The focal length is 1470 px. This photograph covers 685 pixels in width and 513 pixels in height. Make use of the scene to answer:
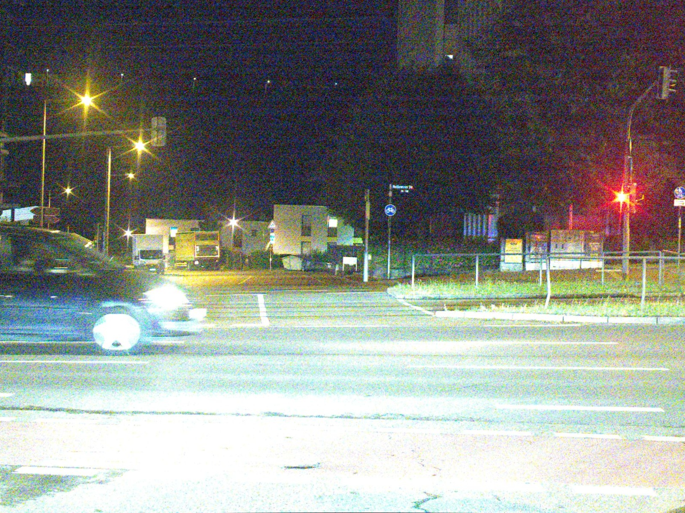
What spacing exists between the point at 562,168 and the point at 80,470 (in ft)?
145

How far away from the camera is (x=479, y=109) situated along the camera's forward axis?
2338 inches

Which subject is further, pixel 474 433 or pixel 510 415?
pixel 510 415

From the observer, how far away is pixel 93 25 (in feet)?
91.3

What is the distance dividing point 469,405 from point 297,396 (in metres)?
1.68

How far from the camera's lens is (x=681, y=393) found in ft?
48.7

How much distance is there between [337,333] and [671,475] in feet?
40.5

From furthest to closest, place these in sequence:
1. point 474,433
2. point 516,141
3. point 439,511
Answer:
point 516,141
point 474,433
point 439,511

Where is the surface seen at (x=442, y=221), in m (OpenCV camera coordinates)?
(4.89, -1.71, 72.10)

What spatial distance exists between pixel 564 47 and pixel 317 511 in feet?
155

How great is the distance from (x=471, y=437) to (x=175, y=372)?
215 inches

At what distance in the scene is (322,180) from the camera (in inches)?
3117

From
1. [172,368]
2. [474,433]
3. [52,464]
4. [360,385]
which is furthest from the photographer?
[172,368]

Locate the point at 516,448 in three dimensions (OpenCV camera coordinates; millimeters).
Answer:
(1302, 1426, 10985)

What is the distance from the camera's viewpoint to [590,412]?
43.7 feet

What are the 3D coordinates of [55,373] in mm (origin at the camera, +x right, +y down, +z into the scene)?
(-3153, 1274, 16079)

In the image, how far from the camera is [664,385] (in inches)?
609

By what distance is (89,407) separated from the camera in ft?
42.6

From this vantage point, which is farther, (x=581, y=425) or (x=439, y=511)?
(x=581, y=425)

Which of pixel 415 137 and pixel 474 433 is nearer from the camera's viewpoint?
pixel 474 433

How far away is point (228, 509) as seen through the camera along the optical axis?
27.5 feet

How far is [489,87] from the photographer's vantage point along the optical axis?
5978 centimetres

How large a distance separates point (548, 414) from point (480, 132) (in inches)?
1835
